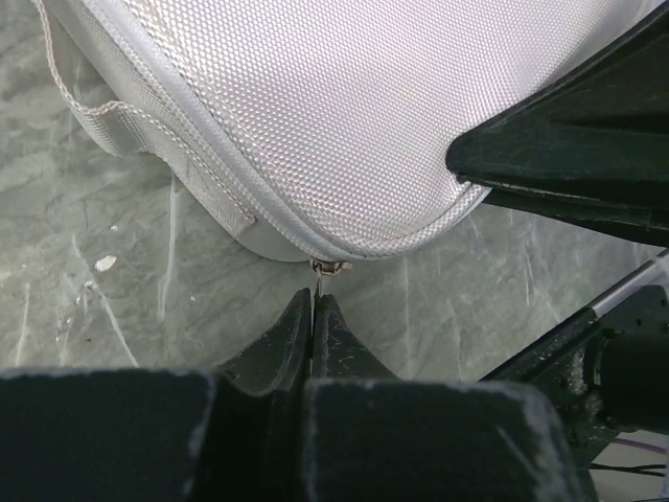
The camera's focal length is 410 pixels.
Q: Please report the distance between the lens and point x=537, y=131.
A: 132 mm
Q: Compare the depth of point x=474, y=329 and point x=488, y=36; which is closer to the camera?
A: point x=488, y=36
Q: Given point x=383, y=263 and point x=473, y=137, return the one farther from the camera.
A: point x=383, y=263
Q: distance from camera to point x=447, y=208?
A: 139 mm
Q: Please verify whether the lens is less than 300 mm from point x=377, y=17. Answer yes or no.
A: yes
